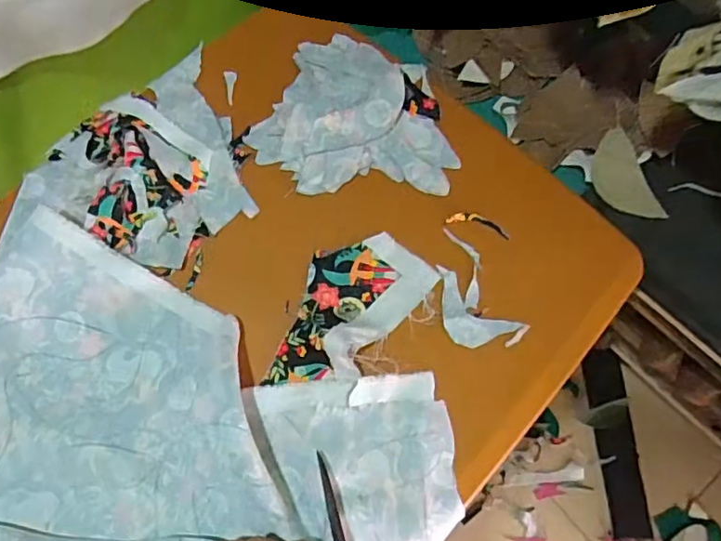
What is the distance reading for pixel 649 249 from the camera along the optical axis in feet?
2.359

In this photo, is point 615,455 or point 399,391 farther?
point 615,455

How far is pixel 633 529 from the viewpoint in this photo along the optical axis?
1136mm

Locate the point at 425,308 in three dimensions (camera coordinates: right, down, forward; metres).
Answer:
(0.055, 0.032, 0.513)

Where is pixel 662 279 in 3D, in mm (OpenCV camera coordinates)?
(345, 10, 703)

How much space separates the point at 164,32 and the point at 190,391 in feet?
1.895

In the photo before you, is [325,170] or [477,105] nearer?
[325,170]

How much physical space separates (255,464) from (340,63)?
395 millimetres

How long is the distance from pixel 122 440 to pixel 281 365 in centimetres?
13.9

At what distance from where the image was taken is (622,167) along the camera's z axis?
2.207 ft

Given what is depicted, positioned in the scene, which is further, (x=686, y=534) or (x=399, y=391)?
(x=686, y=534)

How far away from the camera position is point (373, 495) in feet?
1.470

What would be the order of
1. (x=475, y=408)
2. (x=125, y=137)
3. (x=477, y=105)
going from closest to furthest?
(x=475, y=408), (x=125, y=137), (x=477, y=105)

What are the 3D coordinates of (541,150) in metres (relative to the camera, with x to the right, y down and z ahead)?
(0.208, -0.139, 0.699)

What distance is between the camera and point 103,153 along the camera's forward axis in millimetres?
555

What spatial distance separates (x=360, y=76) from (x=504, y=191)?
0.596 feet

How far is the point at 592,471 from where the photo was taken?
116.5 centimetres

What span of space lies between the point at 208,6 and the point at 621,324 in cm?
75.5

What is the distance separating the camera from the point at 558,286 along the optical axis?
0.523 metres

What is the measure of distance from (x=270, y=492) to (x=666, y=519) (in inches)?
40.08

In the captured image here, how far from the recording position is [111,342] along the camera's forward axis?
49.2 centimetres

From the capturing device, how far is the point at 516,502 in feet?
3.764

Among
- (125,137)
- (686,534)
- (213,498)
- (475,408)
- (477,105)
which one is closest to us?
(213,498)
